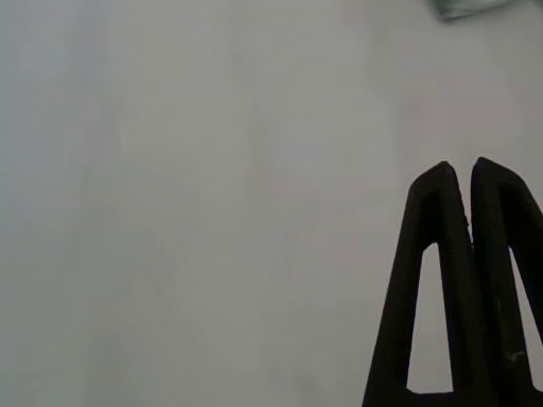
### How far would I have to move to get from the surface at x=69, y=310 to the surface at x=22, y=328 in a straight line? (Unit: centimetres) Answer in a sentence.
The direct distance between the surface at x=69, y=310 and the surface at x=22, y=328 works out to 1.8 cm.

### How much more remote from the camera is the surface at x=390, y=58 than the surface at x=145, y=383? (Unit: centimetres) Answer in a sentence.
The additional distance from the camera to the surface at x=390, y=58, beyond the surface at x=145, y=383, is 4.9 cm.

### Work out how far the surface at x=22, y=328 is from the camera's viewpoint. (Unit: centimetres) Answer in a sentence.
Along the camera's viewing axis, the surface at x=22, y=328 is 28.9 cm out.

### Based on this photo, what's the distance between the surface at x=208, y=311 and the surface at x=165, y=159? (Unit: centimetres) Answer in a sentence.
Taking depth into account, the surface at x=208, y=311 and the surface at x=165, y=159 are 7.1 cm apart.

### Checking: how far is the surface at x=331, y=267 from my camera right now? (Unit: centimetres) Answer in a sentence.
The distance from the camera to the surface at x=331, y=267 comes out to 28.7 cm.

### Depth of the surface at x=208, y=311 from the viewer? (Unit: centimetres) Answer in a sentence.
Seen from the camera, the surface at x=208, y=311 lies at a depth of 28.5 cm.

